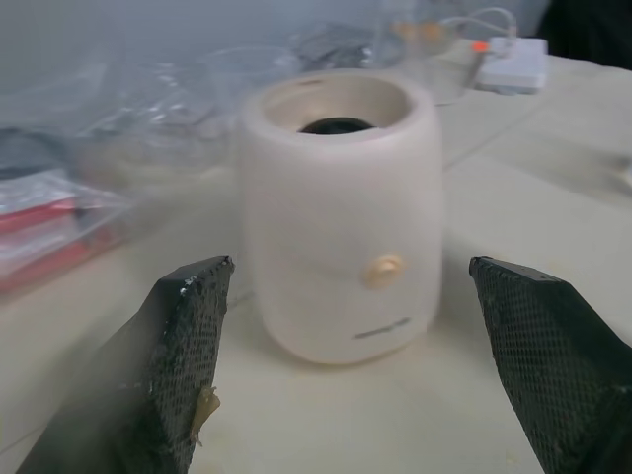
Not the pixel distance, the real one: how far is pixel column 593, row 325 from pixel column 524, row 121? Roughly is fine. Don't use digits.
fifty-one centimetres
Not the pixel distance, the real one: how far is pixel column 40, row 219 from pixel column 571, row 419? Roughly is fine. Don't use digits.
thirty-nine centimetres
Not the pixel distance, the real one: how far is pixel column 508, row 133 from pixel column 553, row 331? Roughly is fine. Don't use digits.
forty-eight centimetres
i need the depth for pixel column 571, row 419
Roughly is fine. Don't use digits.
six centimetres
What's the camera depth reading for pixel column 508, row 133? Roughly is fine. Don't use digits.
forty-eight centimetres
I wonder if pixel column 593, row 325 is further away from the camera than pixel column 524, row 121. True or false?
false
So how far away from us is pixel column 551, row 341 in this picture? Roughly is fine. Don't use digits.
seven centimetres
